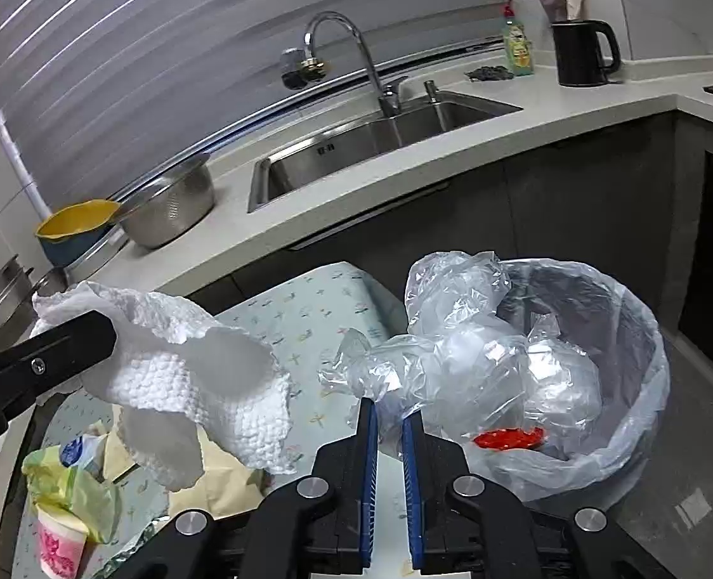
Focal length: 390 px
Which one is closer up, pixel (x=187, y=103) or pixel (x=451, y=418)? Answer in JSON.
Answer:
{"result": "pixel (x=451, y=418)"}
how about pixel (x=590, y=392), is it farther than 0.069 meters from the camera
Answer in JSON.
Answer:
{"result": true}
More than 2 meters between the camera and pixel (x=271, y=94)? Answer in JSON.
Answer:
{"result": false}
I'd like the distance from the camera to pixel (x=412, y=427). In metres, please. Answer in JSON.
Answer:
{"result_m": 0.102}
